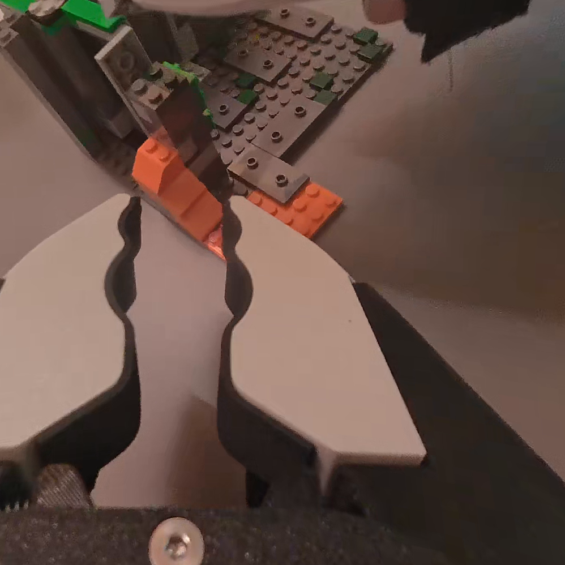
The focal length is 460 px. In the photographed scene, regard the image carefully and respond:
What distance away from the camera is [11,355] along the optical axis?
69mm

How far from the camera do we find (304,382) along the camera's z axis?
3.04 inches

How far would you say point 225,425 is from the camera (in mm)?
77

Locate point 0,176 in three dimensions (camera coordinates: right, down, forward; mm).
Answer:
(-154, -58, 218)

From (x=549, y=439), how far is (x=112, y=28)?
183mm

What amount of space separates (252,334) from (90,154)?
169mm

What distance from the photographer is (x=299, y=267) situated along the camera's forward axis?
3.98 inches

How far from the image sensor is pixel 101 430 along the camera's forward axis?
6.7cm

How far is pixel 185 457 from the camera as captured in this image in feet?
0.519

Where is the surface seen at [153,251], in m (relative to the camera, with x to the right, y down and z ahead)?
(-0.057, -0.014, 0.191)

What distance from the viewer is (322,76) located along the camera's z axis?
207 mm

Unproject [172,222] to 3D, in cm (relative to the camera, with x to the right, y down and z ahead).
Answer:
(-5.0, -2.7, 19.5)

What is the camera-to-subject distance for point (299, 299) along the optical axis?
9.3 centimetres

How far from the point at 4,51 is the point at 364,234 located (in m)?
0.155

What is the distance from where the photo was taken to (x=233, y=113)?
20.6cm
